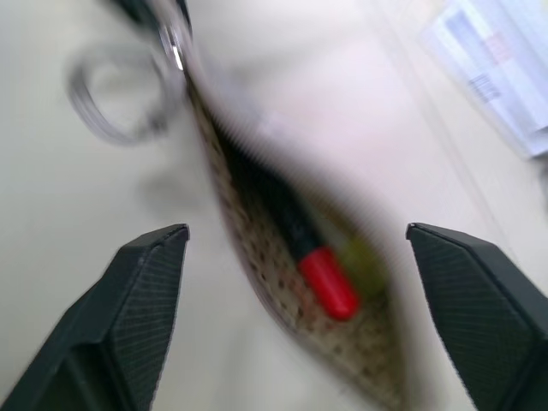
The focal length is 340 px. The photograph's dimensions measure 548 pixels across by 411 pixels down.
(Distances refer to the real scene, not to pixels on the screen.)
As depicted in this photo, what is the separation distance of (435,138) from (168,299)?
306 millimetres

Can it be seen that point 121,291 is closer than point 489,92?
Yes

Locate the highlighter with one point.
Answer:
[365,261]

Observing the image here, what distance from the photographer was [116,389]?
59 millimetres

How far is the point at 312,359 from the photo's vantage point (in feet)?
0.644

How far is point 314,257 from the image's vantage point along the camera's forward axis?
0.205m

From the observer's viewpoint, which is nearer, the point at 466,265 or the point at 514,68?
the point at 466,265

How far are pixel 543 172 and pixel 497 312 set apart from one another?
37.1 centimetres

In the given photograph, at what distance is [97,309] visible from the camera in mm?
59

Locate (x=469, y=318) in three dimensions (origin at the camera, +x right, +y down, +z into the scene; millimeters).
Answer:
(42, 24, 71)

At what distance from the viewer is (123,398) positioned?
0.061 meters

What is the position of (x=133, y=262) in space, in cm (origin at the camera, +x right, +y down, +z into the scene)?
(-2.8, 1.2, 6.9)

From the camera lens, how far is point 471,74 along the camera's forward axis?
344mm

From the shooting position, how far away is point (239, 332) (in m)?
0.183

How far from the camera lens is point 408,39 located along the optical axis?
35.2 centimetres

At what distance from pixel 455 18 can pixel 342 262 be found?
0.292m

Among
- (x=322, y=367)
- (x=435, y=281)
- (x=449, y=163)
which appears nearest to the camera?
(x=435, y=281)

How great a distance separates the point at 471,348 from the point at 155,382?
0.223 feet

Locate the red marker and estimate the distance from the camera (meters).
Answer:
[321, 273], 0.202 meters
